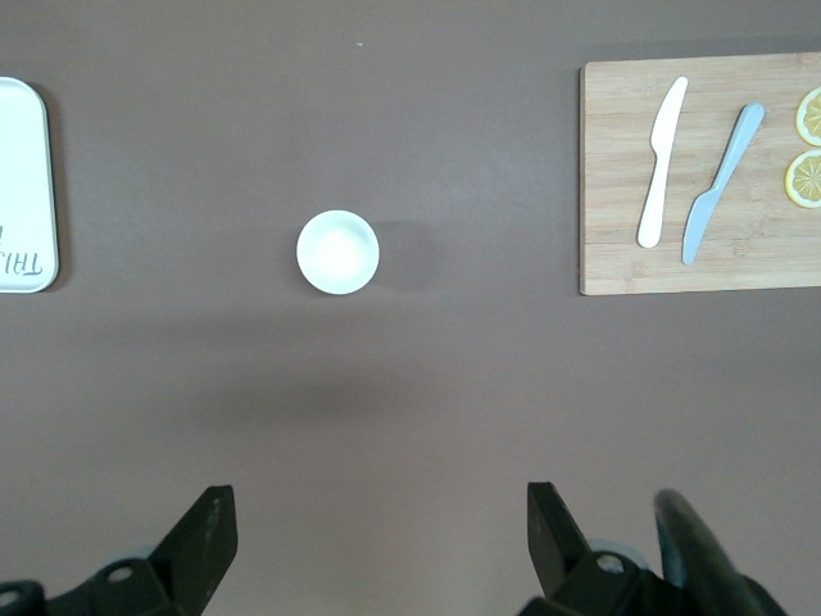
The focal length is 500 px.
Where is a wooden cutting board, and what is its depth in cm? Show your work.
Location: (615, 167)
Edge pixels: (699, 58), (699, 290)
Span in pixels = 290 - 58 = 232 px
True span ~ 23.7 cm
Depth = focal length * true span / span in pixels = 500 * 23.7 / 232 = 51.1 cm
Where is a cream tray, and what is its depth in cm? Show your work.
Location: (23, 181)
Edge pixels: (30, 86), (30, 293)
Span in pixels = 293 - 86 = 207 px
True span ~ 21.4 cm
Depth = focal length * true span / span in pixels = 500 * 21.4 / 207 = 51.7 cm
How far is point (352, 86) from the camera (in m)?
0.513
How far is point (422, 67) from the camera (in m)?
0.511
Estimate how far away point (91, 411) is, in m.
0.559
